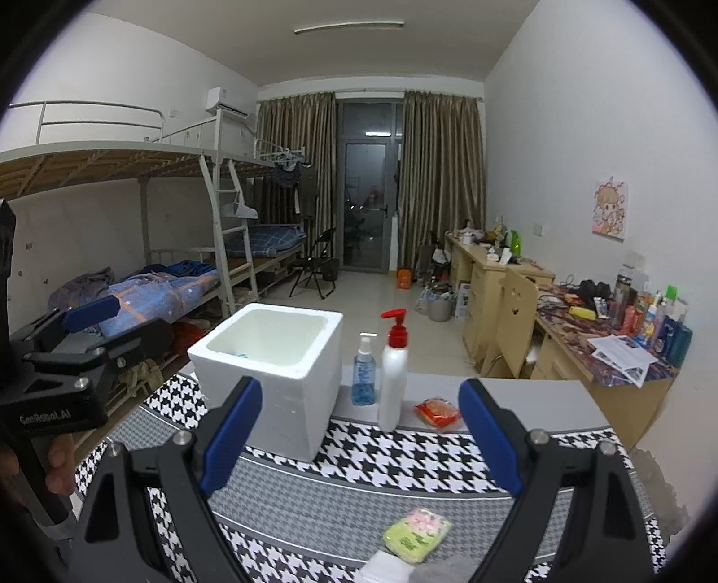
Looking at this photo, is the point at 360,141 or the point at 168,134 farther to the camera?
the point at 360,141

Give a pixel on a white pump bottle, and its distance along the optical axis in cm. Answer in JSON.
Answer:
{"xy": [393, 381], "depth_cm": 37.3}

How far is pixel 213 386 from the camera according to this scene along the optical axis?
0.318 m

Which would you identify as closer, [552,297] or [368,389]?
[368,389]

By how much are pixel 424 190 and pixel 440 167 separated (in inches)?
15.99

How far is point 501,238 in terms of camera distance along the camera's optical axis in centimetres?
253.7

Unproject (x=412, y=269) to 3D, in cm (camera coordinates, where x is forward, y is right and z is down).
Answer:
(377.1, 73.6, -50.1)

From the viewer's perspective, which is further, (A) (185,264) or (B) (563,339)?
(A) (185,264)

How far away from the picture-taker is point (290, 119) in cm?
332.9

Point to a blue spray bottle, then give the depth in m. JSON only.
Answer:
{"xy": [365, 372], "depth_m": 0.449}

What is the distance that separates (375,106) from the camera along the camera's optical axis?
10.744 ft

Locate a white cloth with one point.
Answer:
(386, 567)

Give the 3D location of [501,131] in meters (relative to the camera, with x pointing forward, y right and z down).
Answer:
(2.456, 1.678, -2.063)

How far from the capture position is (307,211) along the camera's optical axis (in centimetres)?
353.9

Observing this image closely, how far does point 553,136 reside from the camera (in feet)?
4.557

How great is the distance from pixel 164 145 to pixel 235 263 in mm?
1463

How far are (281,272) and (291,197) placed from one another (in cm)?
119.5

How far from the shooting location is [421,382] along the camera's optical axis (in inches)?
20.95

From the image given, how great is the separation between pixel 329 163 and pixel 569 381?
3838 mm

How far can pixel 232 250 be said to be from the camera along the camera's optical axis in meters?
3.018
